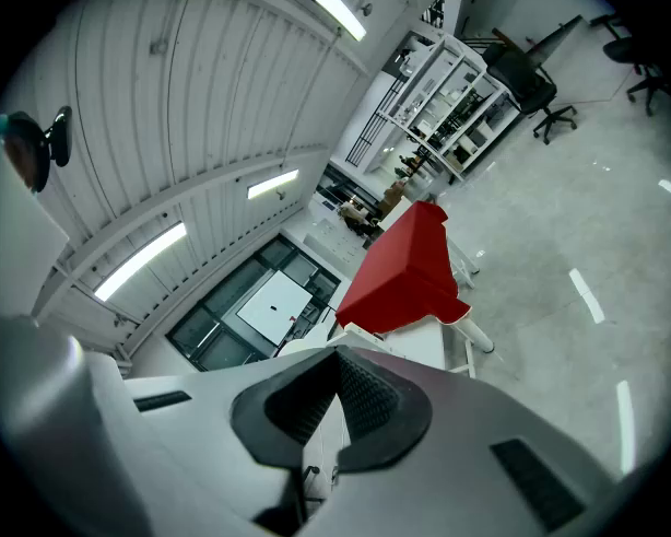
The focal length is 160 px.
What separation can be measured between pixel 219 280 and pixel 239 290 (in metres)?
0.408

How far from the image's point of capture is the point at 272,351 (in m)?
2.271

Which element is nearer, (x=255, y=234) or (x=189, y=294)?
(x=189, y=294)

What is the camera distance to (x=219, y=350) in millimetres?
2002

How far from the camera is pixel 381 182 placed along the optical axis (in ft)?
11.261

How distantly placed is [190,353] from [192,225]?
71.11 inches

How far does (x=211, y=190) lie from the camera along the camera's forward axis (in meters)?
1.542

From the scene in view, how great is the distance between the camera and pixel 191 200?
4.565 feet

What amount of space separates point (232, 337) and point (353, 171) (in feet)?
13.036

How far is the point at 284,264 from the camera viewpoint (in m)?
3.104

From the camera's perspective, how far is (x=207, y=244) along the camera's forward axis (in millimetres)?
1968

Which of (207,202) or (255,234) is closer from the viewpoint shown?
(207,202)

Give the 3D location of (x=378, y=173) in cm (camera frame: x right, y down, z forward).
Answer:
(97.6, -215.6, 341.5)

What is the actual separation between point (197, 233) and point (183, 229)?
0.945 ft

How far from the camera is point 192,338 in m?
1.914

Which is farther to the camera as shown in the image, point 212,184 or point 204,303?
point 204,303

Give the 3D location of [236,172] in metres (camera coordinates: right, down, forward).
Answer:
(-1.100, -1.076, 1.548)
